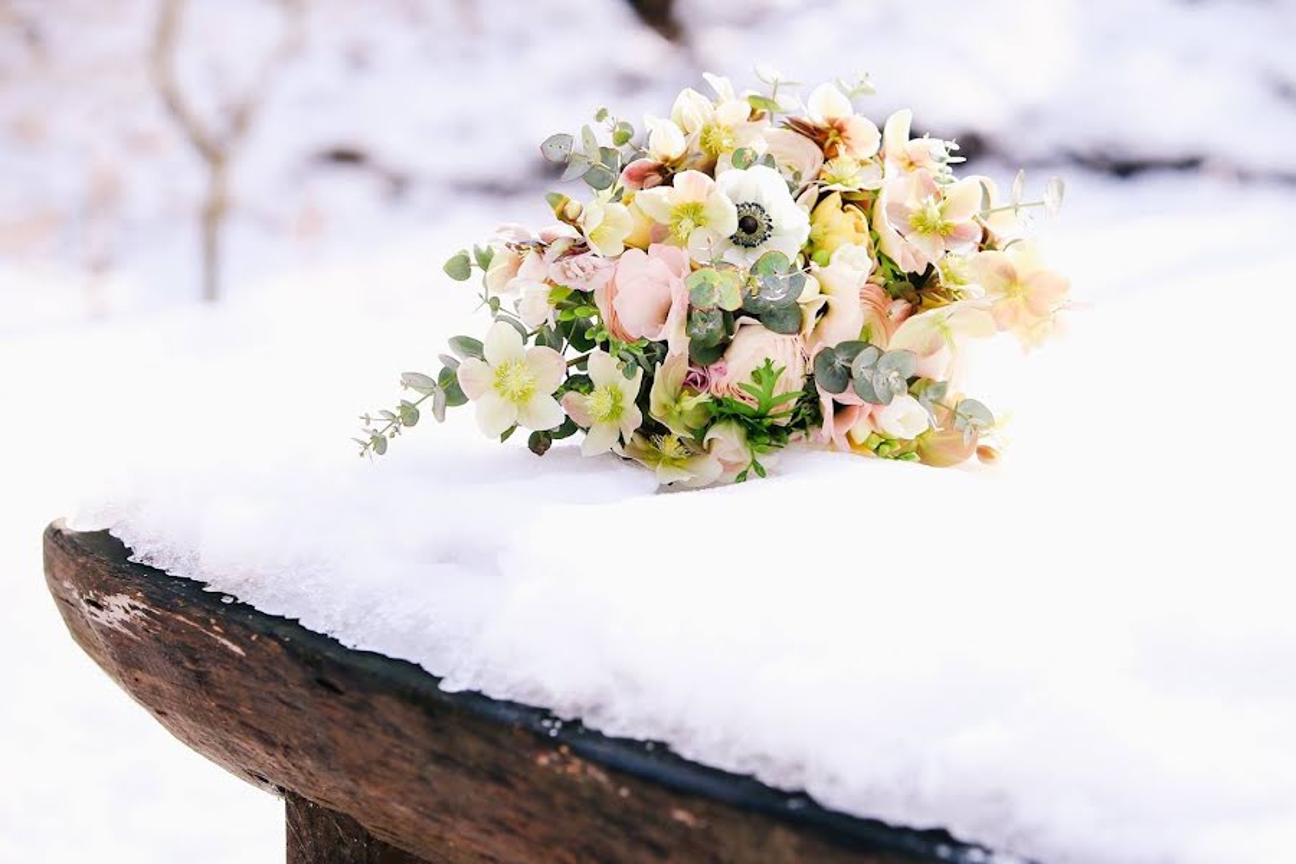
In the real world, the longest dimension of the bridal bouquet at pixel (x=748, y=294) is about 40.9 cm.
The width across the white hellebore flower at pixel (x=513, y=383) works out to 6.4 cm.
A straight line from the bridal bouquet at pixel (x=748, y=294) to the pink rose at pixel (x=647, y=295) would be 6.0 cm long.
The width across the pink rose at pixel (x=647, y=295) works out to 5.4 cm.
